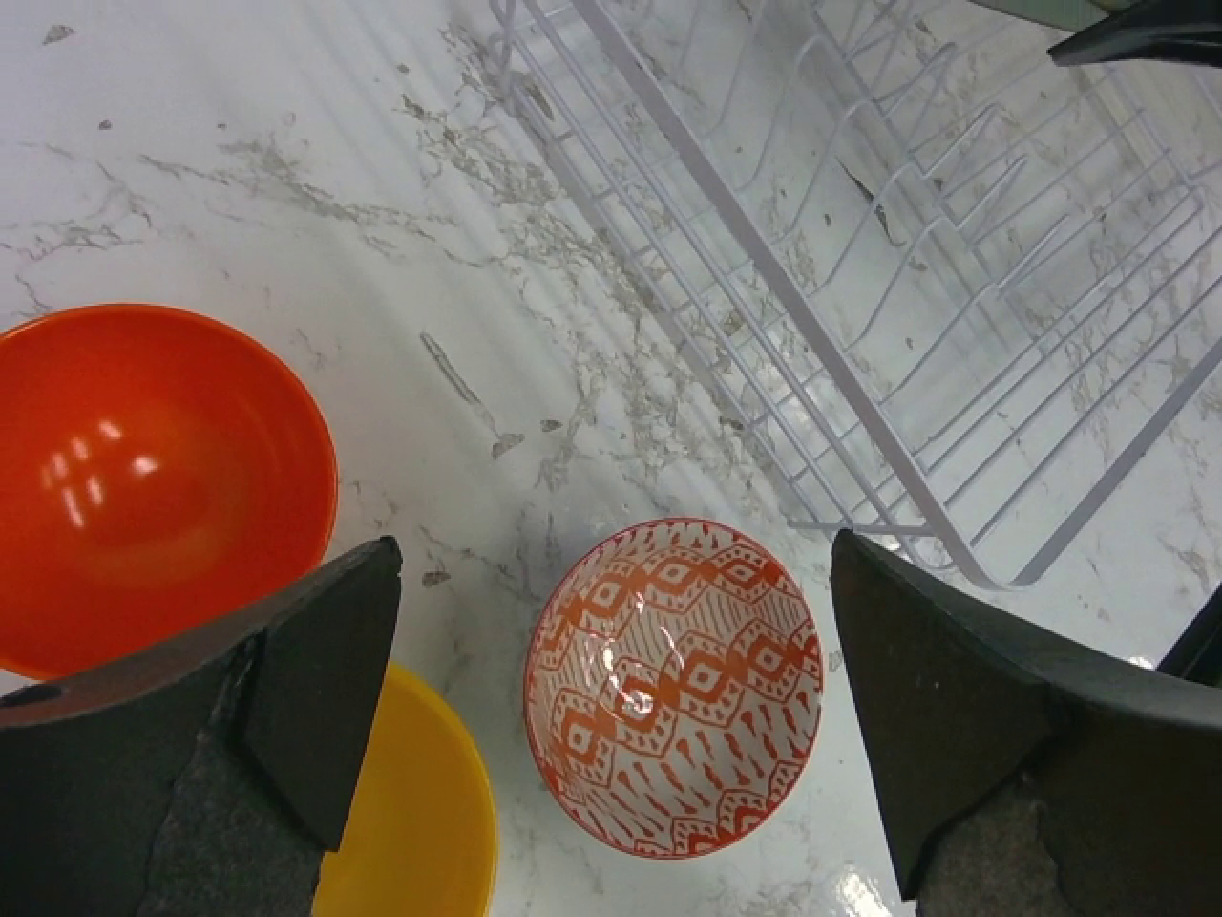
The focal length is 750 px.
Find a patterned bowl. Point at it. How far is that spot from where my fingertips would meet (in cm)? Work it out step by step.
Where the fingertips would meet: at (613, 554), depth: about 14.9 cm
Patterned bowl: at (676, 663), depth: about 31.4 cm
Ahead = object depth - fingertip depth = 31.4 - 14.9 = 16.5 cm
Right of the fingertips: about 2.5 cm
Down from the fingertips: about 6.7 cm
Straight-line distance = sqrt(ahead^2 + right^2 + down^2) = sqrt(16.5^2 + 2.5^2 + 6.7^2) = 18.0 cm
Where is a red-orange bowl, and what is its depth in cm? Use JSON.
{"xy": [172, 486], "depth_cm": 24.9}
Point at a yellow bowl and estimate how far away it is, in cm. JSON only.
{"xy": [417, 851], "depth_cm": 23.7}
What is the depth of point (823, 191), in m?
0.394
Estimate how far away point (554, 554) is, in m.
0.315
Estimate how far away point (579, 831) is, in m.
0.301
